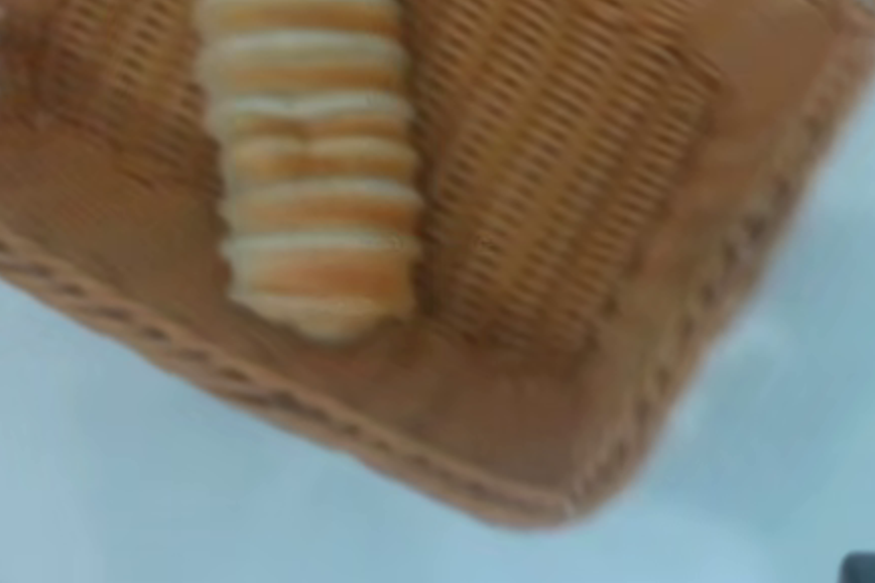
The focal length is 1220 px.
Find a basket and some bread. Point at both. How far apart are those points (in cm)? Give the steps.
Basket: pixel (644, 347), depth ~ 37.1 cm
Bread: pixel (311, 105), depth ~ 37.8 cm
Gap across the image ~ 12.6 cm
Depth gap = 37.8 - 37.1 = 0.7 cm
Straight-line distance = sqrt(gap across the image**2 + depth gap**2) = sqrt(12.6**2 + 0.7**2) = 12.6 cm
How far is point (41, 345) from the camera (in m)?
0.45
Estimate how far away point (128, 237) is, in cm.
38.8
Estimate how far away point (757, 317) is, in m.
0.44
